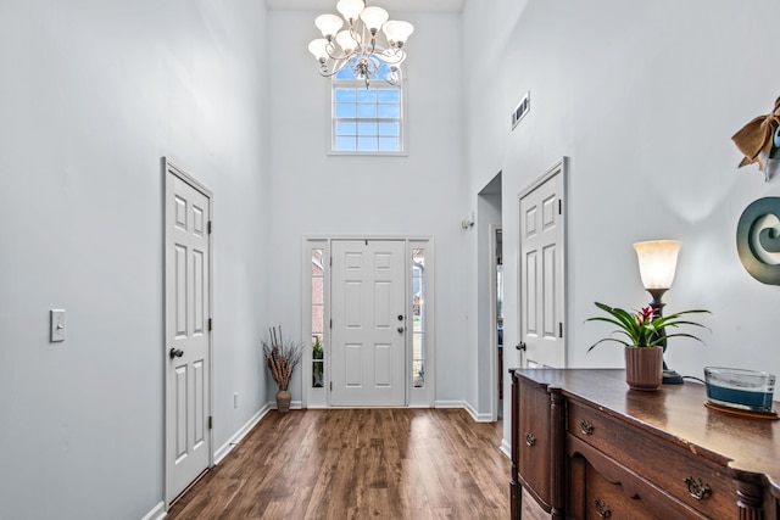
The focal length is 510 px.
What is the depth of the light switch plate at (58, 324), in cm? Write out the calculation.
Edge pixels: (58, 309), (57, 342)
Actual span ≈ 12.8 cm
Apparent span = √((58 - 57)² + (342 - 309)²) = 33 px
Distance = focal length × actual span / apparent span = 510 × 12.8 / 33 = 197.8 cm
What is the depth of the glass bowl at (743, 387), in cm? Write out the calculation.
Edge pixels: (704, 384), (773, 394)
Actual span ≈ 16.7 cm
Apparent span = √((773 - 704)² + (394 - 384)²) = 70 px
Distance = focal length × actual span / apparent span = 510 × 16.7 / 70 = 121.7 cm
